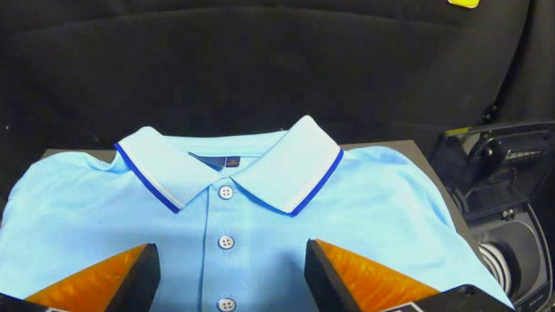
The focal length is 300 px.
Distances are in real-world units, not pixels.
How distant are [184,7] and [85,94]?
0.332 m

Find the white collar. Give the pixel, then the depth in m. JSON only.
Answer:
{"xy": [295, 170], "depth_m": 0.219}

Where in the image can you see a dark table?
[401,147]

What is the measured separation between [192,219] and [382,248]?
12.9cm

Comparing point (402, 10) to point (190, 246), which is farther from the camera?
point (402, 10)

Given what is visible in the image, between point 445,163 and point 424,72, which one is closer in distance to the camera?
point 445,163

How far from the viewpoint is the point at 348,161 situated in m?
0.243

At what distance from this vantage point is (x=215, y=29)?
1.870ft

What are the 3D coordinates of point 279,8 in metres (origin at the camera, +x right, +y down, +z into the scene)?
(0.014, -0.356, 0.570)

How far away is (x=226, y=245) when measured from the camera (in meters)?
0.179

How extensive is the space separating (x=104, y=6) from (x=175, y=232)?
0.552 meters

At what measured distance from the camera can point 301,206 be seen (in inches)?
7.95

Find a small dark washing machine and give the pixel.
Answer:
(510, 244)

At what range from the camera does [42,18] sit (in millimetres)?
415

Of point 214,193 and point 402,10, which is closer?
point 214,193

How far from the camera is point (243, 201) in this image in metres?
0.205

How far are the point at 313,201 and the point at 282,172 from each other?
1.30 inches

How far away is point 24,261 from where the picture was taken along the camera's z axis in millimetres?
138

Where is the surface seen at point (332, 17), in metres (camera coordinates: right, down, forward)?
(0.136, -0.351, 0.608)

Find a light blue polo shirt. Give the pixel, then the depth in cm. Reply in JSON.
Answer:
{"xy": [226, 215], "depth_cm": 19.5}

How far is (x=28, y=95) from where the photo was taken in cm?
53.0
